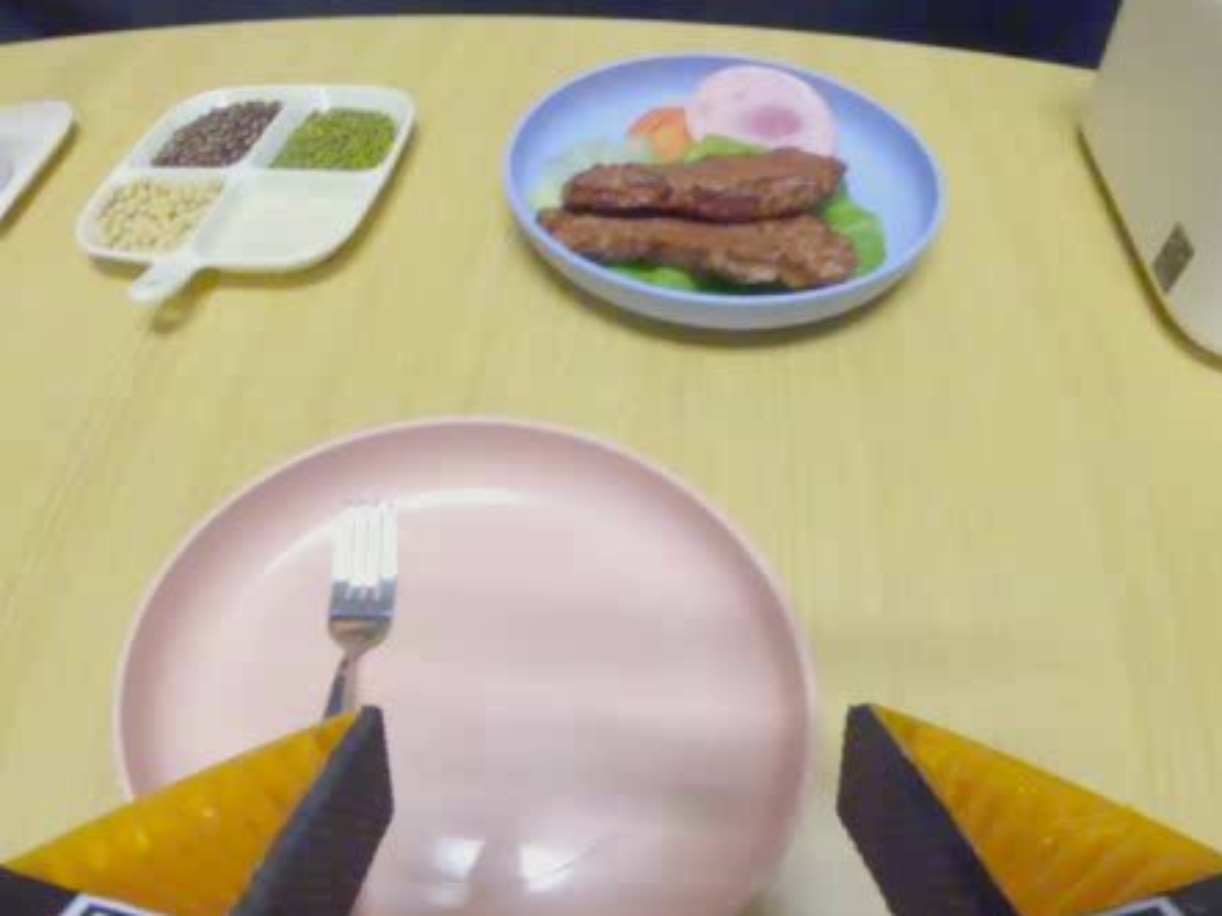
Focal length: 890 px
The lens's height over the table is 0.27 m.
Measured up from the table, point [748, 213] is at 0.04 m.
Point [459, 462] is 0.02 m above the table.
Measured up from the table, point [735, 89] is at 0.03 m.
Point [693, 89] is 0.03 m above the table.
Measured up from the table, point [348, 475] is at 0.02 m.
